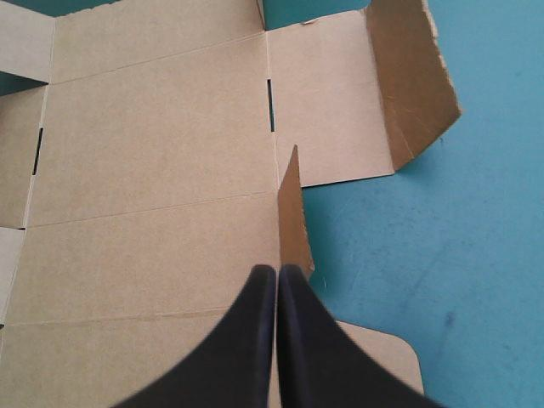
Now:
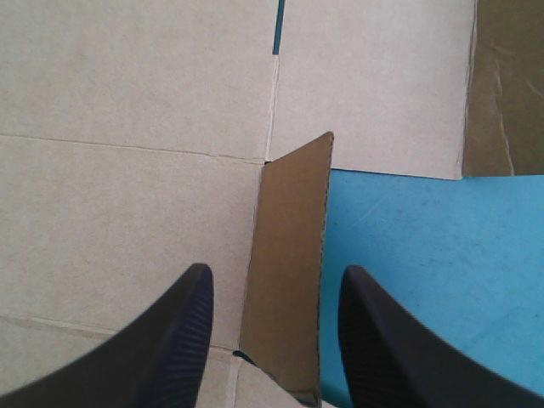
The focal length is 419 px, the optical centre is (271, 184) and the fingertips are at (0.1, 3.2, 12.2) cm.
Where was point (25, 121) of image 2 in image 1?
[137, 203]
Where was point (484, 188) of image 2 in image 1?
[410, 175]
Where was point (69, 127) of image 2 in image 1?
[163, 199]
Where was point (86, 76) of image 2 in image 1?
[169, 169]
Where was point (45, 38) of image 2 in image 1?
[143, 155]
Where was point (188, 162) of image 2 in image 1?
[233, 202]
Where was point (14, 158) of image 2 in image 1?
[133, 225]
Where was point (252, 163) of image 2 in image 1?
[271, 193]
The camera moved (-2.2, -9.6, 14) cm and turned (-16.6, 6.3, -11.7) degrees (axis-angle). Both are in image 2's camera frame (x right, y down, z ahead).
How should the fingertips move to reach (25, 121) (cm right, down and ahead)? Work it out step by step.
Match in image 1: (137, 203)
Lens distortion: small
With the camera's turn undone = (137, 203) rotated by (16.6, -6.3, 11.7) degrees = (89, 43)
Shift in y = 43 − 121 = -78 px
Pixels from centre = 43 − 184 = -141 px
Depth = (focal length × move down − pixels from centre × move ahead) / shift = (419 × (-9.6) − (-141) × 14) / (-78) = (-4022.4 − (-1974)) / (-78) = -2048.4 / (-78) = 26.3 cm
Right of the camera ≈ -15.3 cm
Down from the camera ≈ -3.9 cm
From the fingertips = (right, down, depth) − fingertips = (-15.3, -3.9, 26.3) − (0.1, 3.2, 12.2) = (-15.4, -7.1, 14.1) cm
Would the fingertips close on that exact spot? no
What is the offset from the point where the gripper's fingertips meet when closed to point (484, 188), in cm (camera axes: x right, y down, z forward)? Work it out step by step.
Match in image 1: (410, 175)
Lens distortion: small
With the camera's turn undone = (410, 175) rotated by (16.6, -6.3, 11.7) degrees = (376, 77)
Shift in y = 77 − 188 = -111 px
Pixels from centre = 77 − 184 = -107 px
Depth = (focal length × move down − pixels from centre × move ahead) / shift = (419 × (-9.6) − (-107) × 14) / (-111) = (-4022.4 − (-1498)) / (-111) = -2524.4 / (-111) = 22.7 cm
Right of the camera = (x − centre x) × depth / focal length = (484 − 271) × 22.7 / 419 = 11.5 cm
Down from the camera = (y − centre y) × depth / focal length = (188 − 184) × 22.7 / 419 = 0.2 cm
From the fingertips = (right, down, depth) − fingertips = (11.5, 0.2, 22.7) − (0.1, 3.2, 12.2) = (11.4, -3.0, 10.5) cm
Would the fingertips close on that exact spot? no
